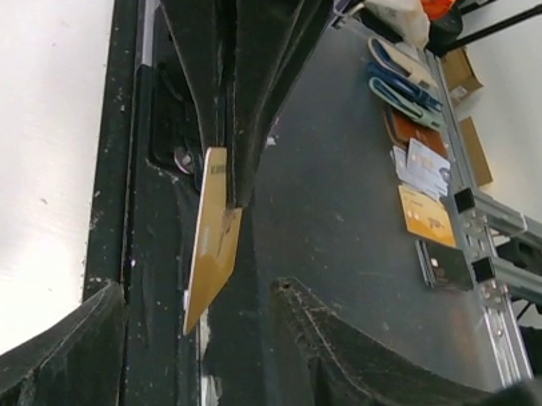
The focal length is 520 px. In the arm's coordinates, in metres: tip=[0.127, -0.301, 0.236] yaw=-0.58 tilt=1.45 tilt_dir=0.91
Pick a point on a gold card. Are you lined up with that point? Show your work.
Gold card: at (219, 223)
Spot straight below the gripper: (194, 292)
Gap right in the image: about 0.009 m
Gap up in the image: about 0.026 m
Image right, in the arm's axes = (cos(yaw), sin(yaw)) = (cos(-0.58), sin(-0.58)) = (0.836, -0.548)
Image up, in the arm's axes = (-sin(yaw), cos(yaw)) = (0.548, 0.836)
Move = gap right * image right + gap up * image up = 0.009 * (0.836, -0.548) + 0.026 * (0.548, 0.836) = (0.022, 0.017) m
Goal = tip + move = (0.127, -0.301) + (0.022, 0.017) = (0.149, -0.284) m
Length of the move = sqrt(0.022^2 + 0.017^2) = 0.028 m
Lined up (within 0.02 m)? 0.028 >= 0.02, so no
